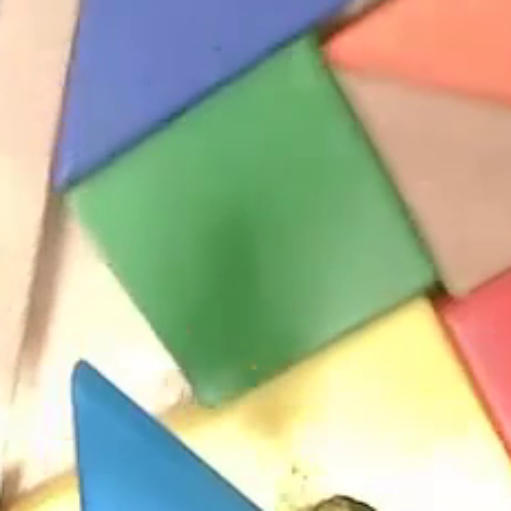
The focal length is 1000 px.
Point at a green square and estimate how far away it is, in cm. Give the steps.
Position in the image: (253, 226)
Edge pixels: (131, 296), (373, 157)
Size in the image = sqrt((373 - 131)^2 + (296 - 157)^2) = 279 px
Real size ≈ 3.5 cm
Distance from the camera = focal length * real size / size in the image = 1000 * 3.5 / 279 = 12.5 cm
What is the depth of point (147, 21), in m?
0.116
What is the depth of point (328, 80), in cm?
11.9
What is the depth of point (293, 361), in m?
0.135
